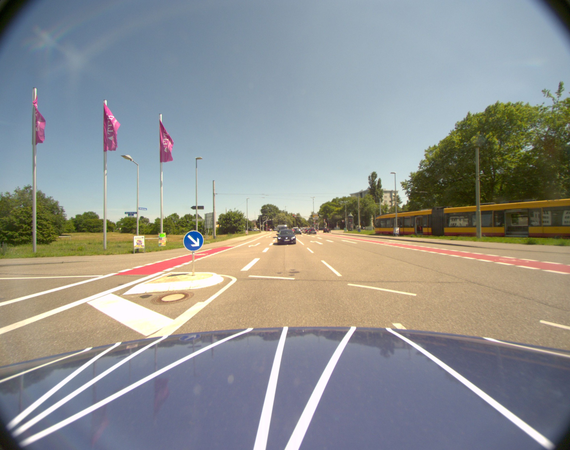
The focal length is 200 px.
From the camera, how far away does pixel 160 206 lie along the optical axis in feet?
59.3

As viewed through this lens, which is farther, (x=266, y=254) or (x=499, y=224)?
(x=499, y=224)

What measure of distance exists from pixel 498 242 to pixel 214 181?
32499 millimetres

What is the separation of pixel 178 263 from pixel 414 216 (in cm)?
2720

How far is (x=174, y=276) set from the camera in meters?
7.32

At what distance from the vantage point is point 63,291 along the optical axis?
5708 mm

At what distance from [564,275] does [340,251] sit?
8602mm

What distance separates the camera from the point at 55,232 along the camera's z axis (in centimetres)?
3801

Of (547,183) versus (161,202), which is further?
(547,183)

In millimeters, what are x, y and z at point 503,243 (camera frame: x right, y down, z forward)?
(15569, 1160, 14339)

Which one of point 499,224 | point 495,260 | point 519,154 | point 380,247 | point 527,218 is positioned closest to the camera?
point 495,260

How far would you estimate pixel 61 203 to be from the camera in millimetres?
45249

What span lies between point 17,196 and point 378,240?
66961 mm

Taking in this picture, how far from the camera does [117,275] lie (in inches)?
296

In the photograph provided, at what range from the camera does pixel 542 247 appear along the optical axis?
12.4 m

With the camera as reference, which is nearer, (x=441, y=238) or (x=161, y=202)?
(x=161, y=202)

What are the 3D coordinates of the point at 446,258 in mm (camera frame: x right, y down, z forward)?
(7626, 1477, 9519)

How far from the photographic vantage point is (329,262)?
9.23 m

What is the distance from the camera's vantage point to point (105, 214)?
1590 centimetres

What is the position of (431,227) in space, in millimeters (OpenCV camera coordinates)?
(16918, 55, 23362)

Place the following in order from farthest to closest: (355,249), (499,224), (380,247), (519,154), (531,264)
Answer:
1. (519,154)
2. (499,224)
3. (380,247)
4. (355,249)
5. (531,264)

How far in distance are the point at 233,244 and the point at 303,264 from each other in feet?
50.1

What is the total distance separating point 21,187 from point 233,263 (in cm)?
6284
